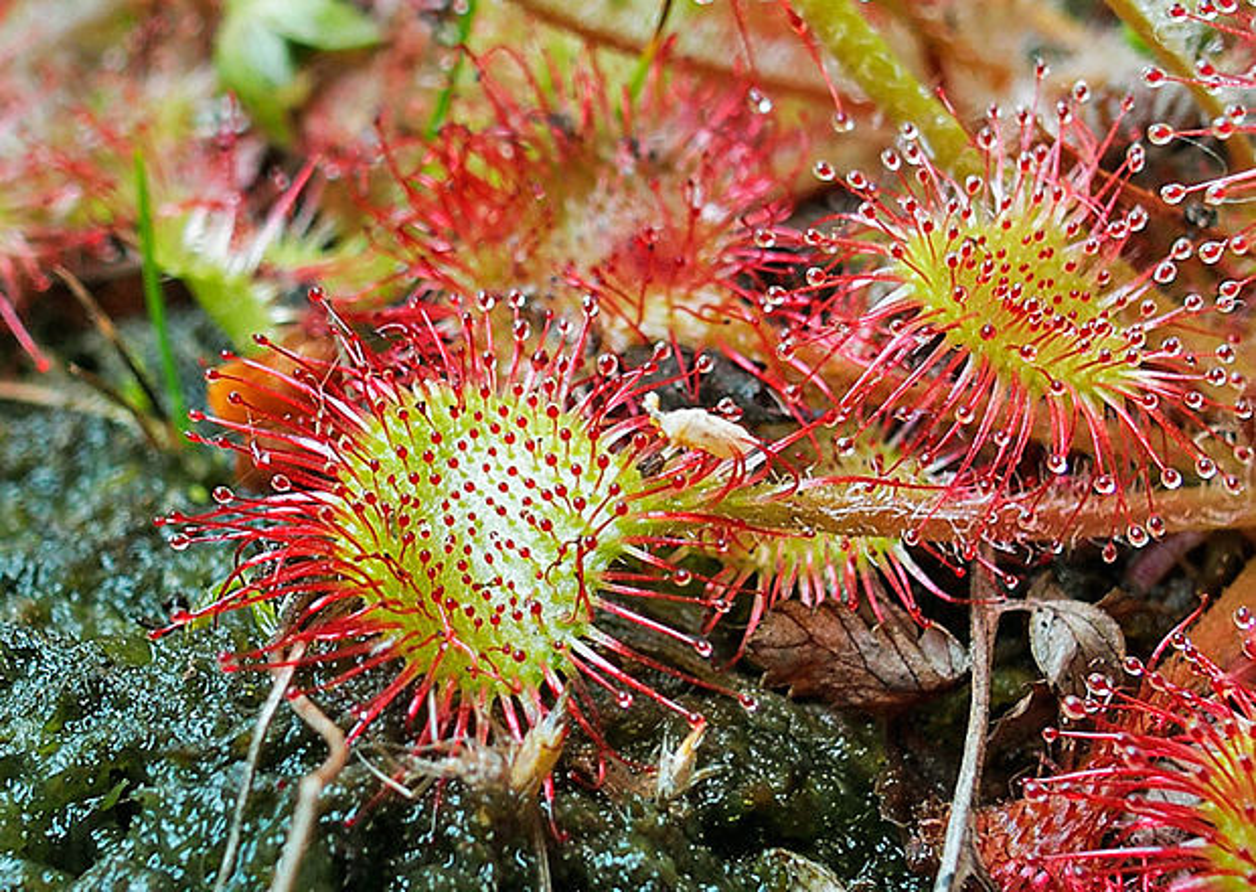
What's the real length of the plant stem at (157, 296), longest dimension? 1.2 cm
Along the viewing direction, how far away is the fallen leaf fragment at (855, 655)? 6.5 cm
